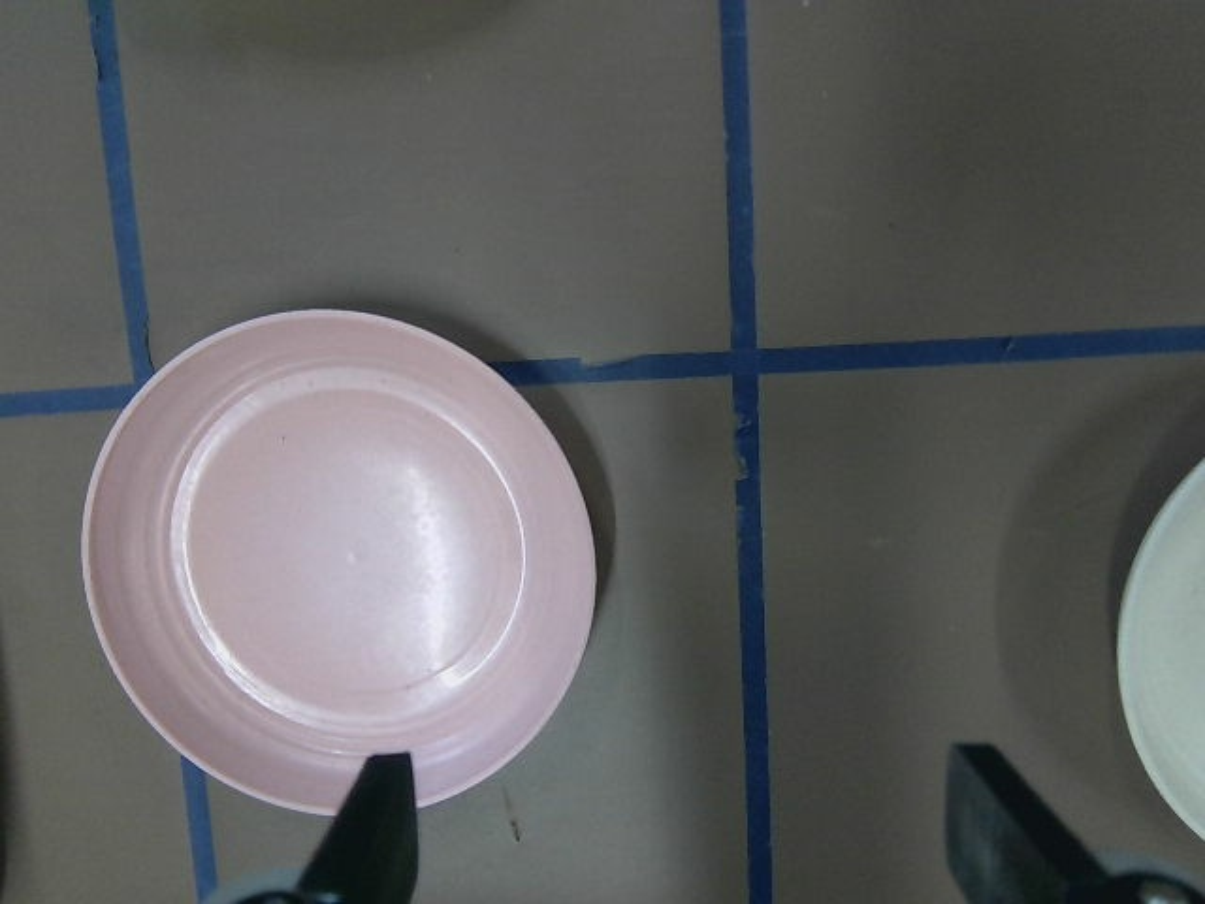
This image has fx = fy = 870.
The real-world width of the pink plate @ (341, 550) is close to 204 mm.
